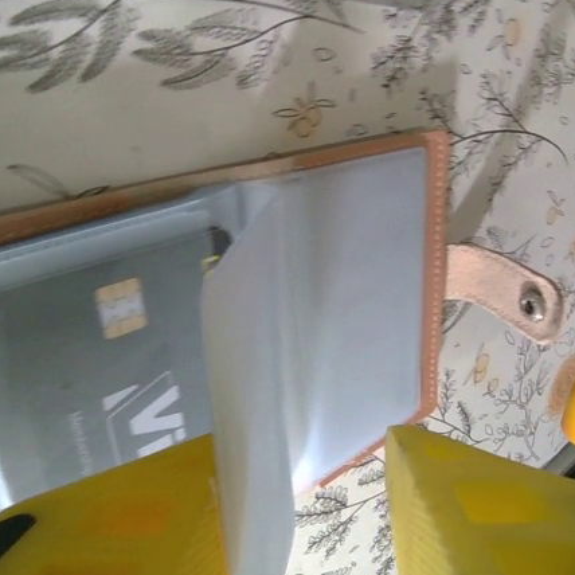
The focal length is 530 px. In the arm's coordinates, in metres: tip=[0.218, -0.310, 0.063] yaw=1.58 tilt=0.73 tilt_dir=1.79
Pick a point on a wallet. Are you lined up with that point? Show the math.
Wallet: at (253, 305)
Spot straight below the gripper: (207, 377)
Gap right in the picture: about -0.002 m
Gap up in the picture: about 0.025 m
Picture right, in the arm's axes = (cos(yaw), sin(yaw)) = (cos(1.58), sin(1.58)) = (-0.009, 1.000)
Picture up, in the arm's axes = (-sin(yaw), cos(yaw)) = (-1.000, -0.009)
Move = gap right * picture right + gap up * picture up = -0.002 * (-0.009, 1.000) + 0.025 * (-1.000, -0.009) = (-0.025, -0.002) m
Target = tip + move = (0.218, -0.310) + (-0.025, -0.002) = (0.193, -0.312) m
Distance to move = sqrt((-0.025)^2 + (-0.002)^2) = 0.025 m
Lined up (within 0.02 m)? 0.025 >= 0.02, so no
